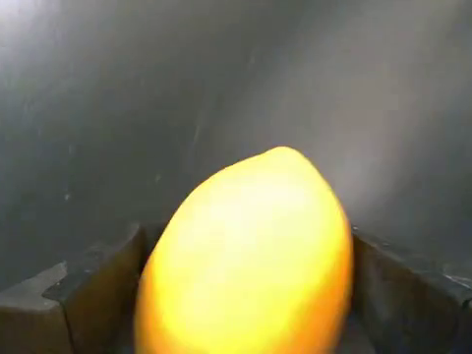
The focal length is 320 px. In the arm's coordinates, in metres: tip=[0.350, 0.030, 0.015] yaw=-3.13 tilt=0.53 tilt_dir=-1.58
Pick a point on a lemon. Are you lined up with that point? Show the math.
Lemon: pixel (249, 261)
Going straight down, the gripper lands at: (241, 235)
Offset right in the picture ≈ 0.000 m
Offset up in the picture ≈ -0.007 m
Picture right, in the arm's axes = (cos(yaw), sin(yaw)) = (cos(-3.13), sin(-3.13)) = (-1.000, -0.012)
Picture up, in the arm's axes = (-sin(yaw), cos(yaw)) = (0.012, -1.000)
Move = offset right × picture right + offset up × picture up = 0.000 × (-1.000, -0.012) + (-0.007) × (0.012, -1.000) = (0.000, 0.007) m
New position = tip + move = (0.350, 0.030) + (0.000, 0.007) = (0.350, 0.037) m
Length of the move = √(0.000² + 0.007²) = 0.007 m
Lined up (within 0.02 m)? 0.007 < 0.02, so yes
